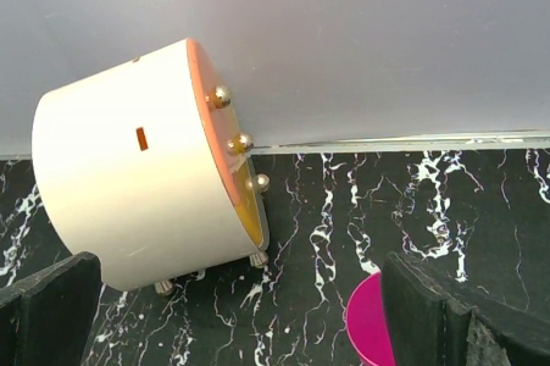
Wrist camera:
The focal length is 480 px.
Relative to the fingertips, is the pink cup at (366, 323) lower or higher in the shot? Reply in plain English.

The pink cup at (366, 323) is lower in the shot.

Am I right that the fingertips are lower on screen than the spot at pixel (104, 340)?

Nope.

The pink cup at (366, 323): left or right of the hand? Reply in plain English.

It's right for the pink cup at (366, 323).

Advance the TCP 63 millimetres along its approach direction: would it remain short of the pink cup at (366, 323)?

yep

